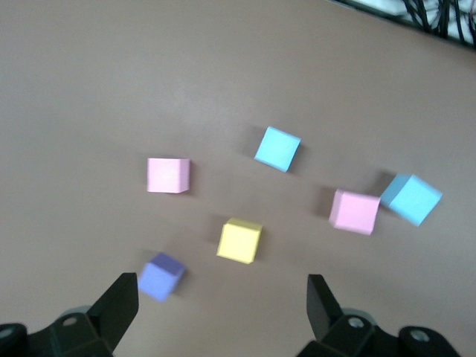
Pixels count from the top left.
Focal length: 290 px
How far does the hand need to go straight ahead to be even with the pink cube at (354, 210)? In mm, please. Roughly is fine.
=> Approx. 327 millimeters.
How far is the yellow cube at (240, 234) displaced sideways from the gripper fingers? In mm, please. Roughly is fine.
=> Right: 10 millimeters.
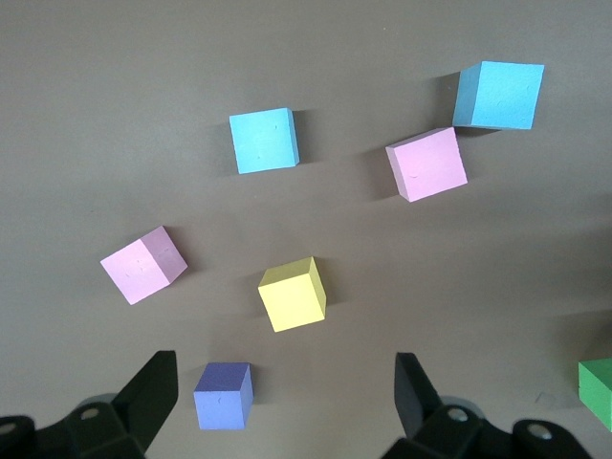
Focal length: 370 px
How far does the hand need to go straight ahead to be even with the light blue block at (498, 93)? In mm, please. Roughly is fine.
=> Approx. 209 millimeters.
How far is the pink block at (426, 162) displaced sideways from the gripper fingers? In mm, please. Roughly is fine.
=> Right: 130 millimeters.
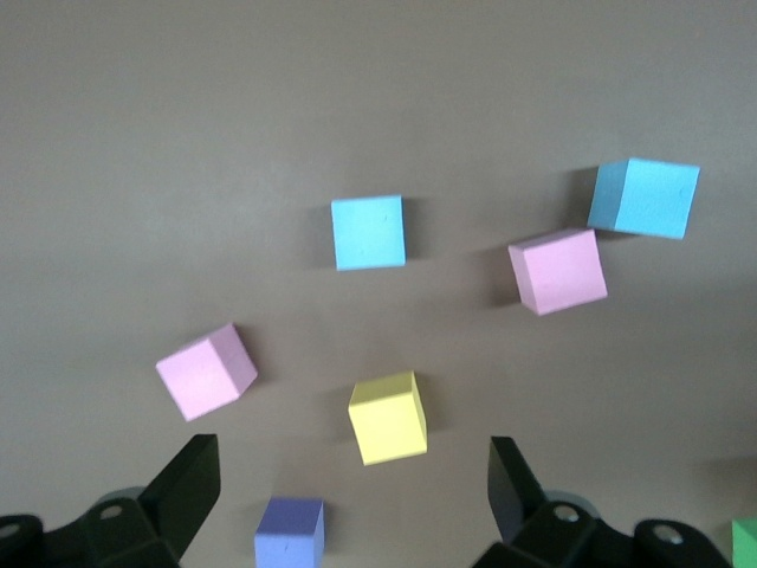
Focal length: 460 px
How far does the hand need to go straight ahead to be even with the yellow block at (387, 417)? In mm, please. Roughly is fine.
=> Approx. 256 millimeters.
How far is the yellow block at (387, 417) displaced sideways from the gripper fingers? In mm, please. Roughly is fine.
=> Right: 15 millimeters.
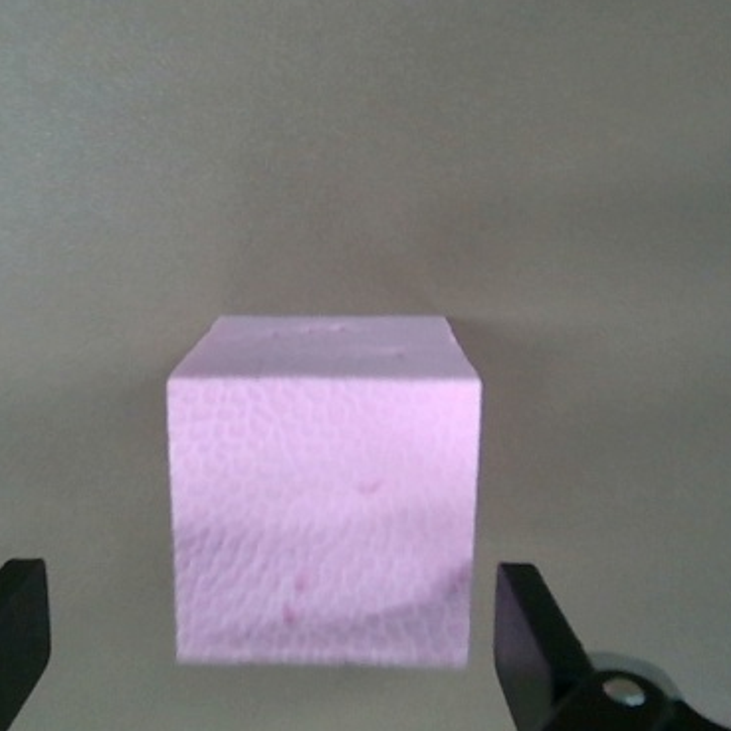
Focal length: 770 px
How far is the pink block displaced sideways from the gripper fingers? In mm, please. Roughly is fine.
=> Right: 11 millimeters.
